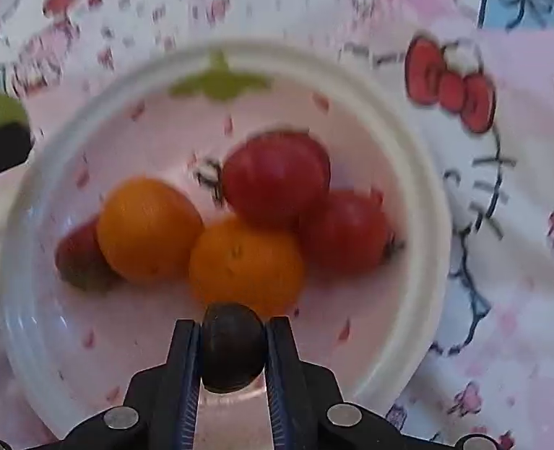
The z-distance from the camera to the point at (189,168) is 21.1 cm.
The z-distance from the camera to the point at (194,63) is 20.5 cm.
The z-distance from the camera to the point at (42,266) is 19.6 cm.
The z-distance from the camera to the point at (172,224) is 16.4 cm.
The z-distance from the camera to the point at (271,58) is 19.5 cm.
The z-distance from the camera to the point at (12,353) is 16.8 cm.
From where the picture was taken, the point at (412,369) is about 13.4 cm away.
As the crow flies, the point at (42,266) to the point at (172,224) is 8.4 cm.
